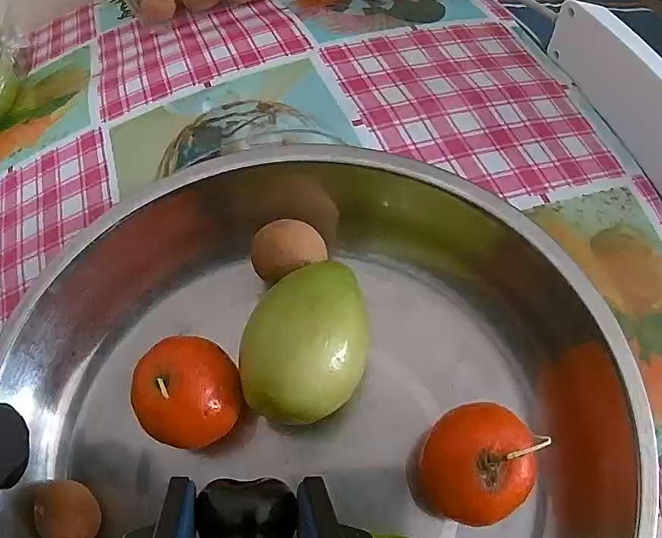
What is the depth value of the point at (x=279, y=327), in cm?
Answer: Depth: 13.5 centimeters.
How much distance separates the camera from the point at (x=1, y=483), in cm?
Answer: 10.5 centimeters or so.
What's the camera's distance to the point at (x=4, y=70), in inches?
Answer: It's about 9.2 inches away.
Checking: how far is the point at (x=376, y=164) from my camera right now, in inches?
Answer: It's 6.4 inches away.
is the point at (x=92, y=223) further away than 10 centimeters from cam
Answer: yes
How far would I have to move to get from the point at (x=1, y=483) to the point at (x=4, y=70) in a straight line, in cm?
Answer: They're about 26.6 centimeters apart.
